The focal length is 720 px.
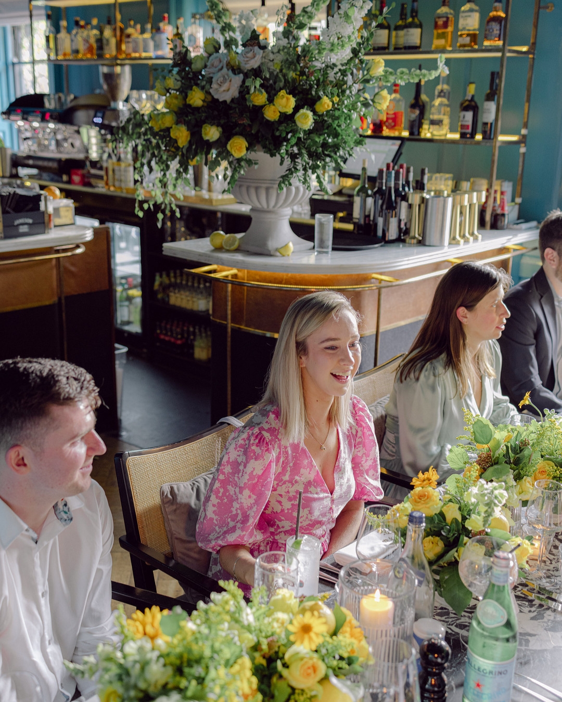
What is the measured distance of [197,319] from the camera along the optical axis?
5547 millimetres

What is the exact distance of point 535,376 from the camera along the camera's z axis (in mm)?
3082

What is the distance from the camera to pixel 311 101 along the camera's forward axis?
2.97m

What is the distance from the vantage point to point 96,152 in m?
6.40

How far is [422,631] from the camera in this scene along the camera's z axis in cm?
127

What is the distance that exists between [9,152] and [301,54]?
3.25 metres

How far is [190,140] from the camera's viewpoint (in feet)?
10.0

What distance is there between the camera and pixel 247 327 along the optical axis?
139 inches

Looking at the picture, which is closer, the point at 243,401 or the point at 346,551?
the point at 346,551

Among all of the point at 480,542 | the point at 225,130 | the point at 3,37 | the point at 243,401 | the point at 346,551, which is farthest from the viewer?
the point at 3,37

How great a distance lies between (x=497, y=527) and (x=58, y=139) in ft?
19.9

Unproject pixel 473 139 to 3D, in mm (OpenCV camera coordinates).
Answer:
(1097, -1207, 4109)

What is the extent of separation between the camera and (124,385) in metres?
5.19

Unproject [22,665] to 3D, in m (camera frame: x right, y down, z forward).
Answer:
(-0.51, 0.62, 1.42)

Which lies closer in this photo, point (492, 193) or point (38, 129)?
point (492, 193)

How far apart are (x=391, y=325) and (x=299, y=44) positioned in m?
1.41

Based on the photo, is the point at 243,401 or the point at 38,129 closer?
the point at 243,401

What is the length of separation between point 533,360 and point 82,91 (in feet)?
19.2

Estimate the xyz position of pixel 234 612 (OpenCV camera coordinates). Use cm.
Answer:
(-6, 35, 96)

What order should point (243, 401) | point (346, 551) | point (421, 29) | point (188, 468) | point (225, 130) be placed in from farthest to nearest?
1. point (421, 29)
2. point (243, 401)
3. point (225, 130)
4. point (188, 468)
5. point (346, 551)

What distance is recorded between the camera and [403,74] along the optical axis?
3150mm

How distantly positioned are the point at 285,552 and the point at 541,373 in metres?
2.28

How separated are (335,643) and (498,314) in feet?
5.82
